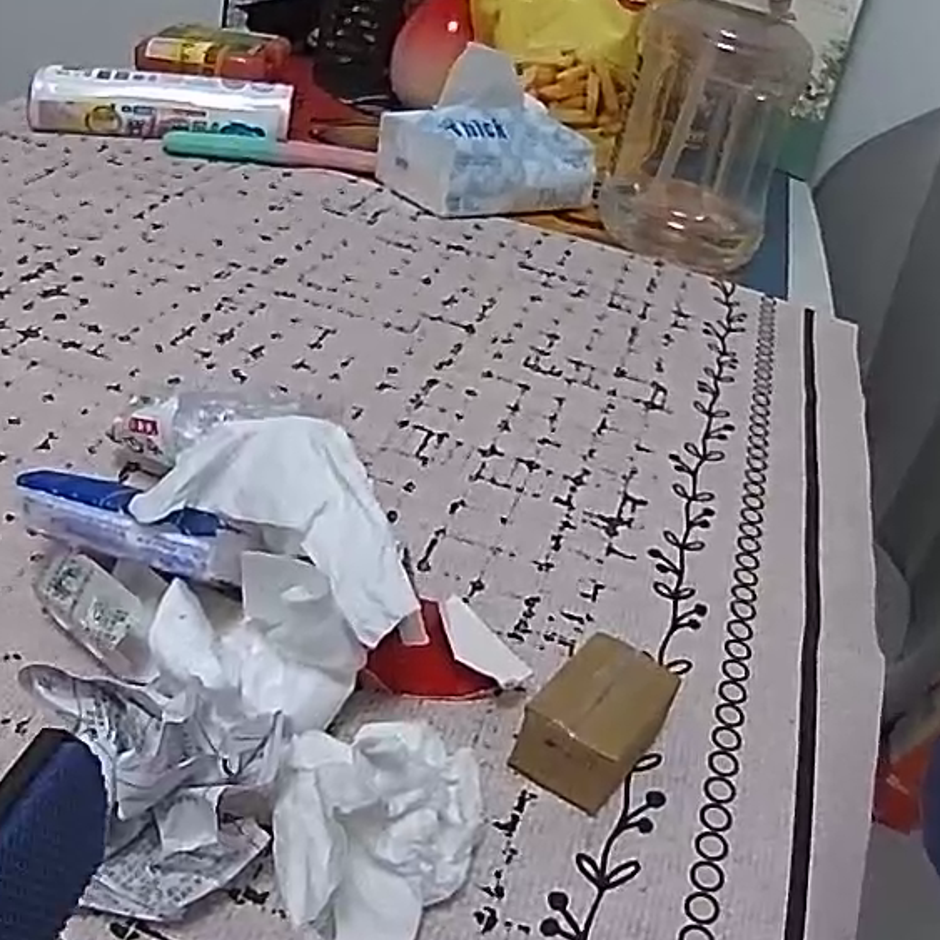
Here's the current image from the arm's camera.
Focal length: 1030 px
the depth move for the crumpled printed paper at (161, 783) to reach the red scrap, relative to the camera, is farther
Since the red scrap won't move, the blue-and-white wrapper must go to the right in the image to meet it.
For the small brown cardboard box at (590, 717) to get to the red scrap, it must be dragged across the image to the left.
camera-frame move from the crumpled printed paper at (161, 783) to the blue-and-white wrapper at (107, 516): 4 centimetres left, 5 centimetres up and 8 centimetres forward
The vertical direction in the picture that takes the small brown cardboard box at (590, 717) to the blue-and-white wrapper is up.
